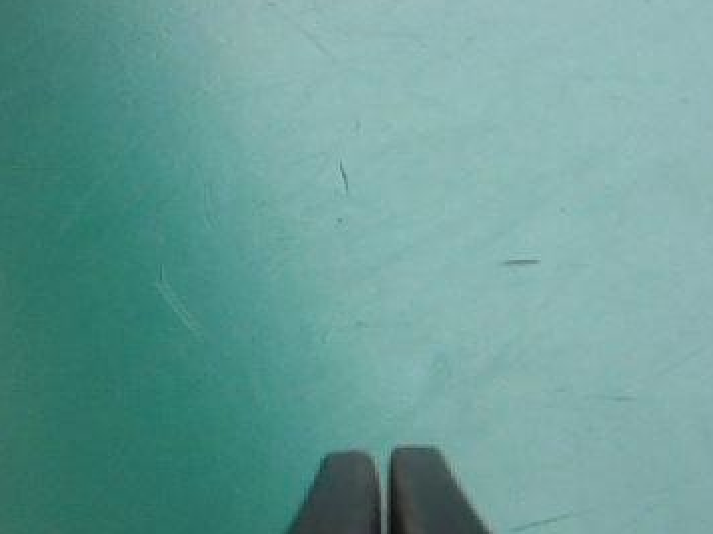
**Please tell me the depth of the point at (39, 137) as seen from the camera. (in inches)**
10.4 inches

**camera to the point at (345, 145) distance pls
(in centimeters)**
25.5 centimeters

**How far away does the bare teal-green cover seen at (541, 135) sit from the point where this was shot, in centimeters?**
25.1 centimeters

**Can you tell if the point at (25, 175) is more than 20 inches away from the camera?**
no

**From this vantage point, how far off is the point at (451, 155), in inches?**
9.9 inches

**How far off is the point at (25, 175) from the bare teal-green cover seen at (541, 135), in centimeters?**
13.4 centimeters

